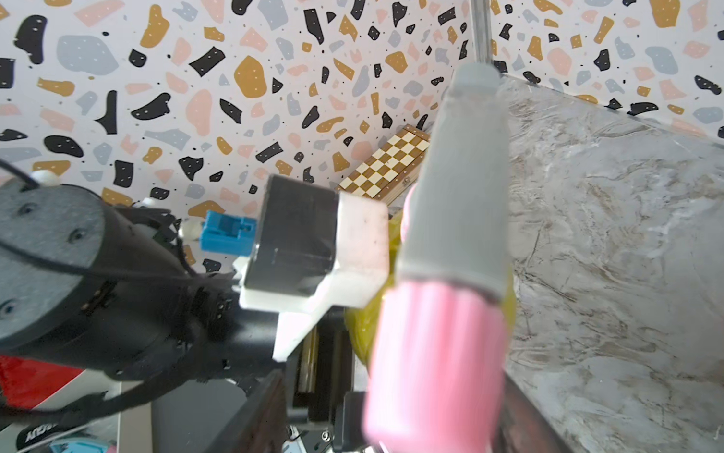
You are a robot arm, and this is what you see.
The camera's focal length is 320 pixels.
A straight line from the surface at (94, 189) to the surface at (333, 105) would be 432 mm long.
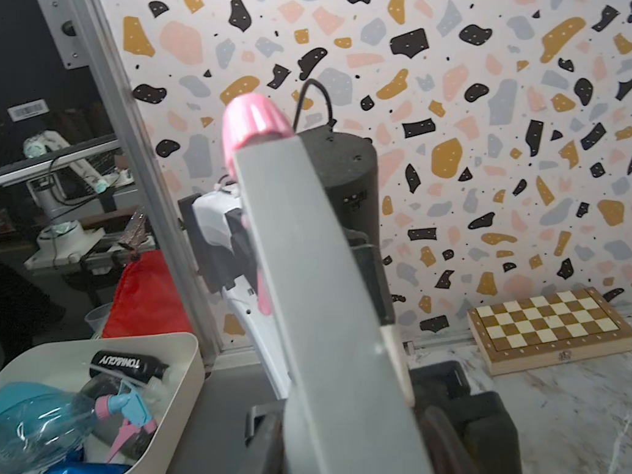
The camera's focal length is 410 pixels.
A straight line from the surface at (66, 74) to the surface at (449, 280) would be 751 mm long.
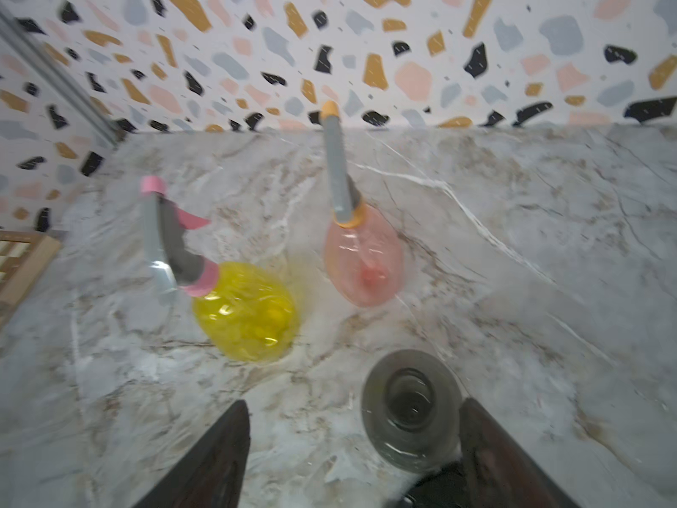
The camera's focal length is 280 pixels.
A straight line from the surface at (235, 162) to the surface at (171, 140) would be 202 mm long.
